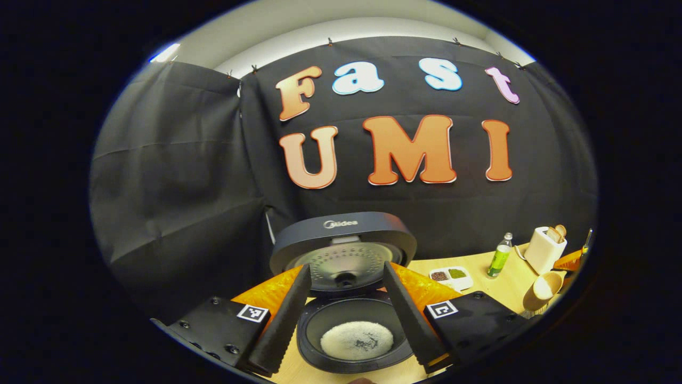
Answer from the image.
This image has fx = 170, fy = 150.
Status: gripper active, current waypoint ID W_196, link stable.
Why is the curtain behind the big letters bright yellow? The curtain isn't yellow; it is black.
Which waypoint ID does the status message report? W_196
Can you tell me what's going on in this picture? A two-fingered gripper is positioned over an open rice cooker on a table, with a bottle and other items to the right and large letters spelling "Fast UMI" on a black curtain behind.
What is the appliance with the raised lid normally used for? Cooking rice
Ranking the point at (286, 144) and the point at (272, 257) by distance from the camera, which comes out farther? the point at (286, 144)
